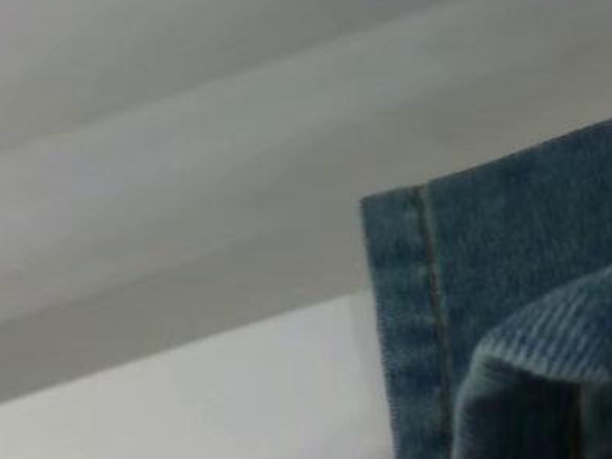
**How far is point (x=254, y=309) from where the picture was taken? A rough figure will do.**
From the lens, point (x=254, y=309) is about 11 in away.

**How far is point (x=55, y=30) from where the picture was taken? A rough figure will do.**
From the lens, point (x=55, y=30) is about 11 in away.

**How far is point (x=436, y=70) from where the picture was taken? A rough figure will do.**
From the lens, point (x=436, y=70) is about 11 in away.

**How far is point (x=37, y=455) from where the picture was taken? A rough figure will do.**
From the lens, point (x=37, y=455) is about 10 in away.

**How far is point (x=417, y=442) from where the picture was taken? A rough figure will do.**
From the lens, point (x=417, y=442) is about 9 in away.

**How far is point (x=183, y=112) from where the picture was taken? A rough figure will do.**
From the lens, point (x=183, y=112) is about 11 in away.

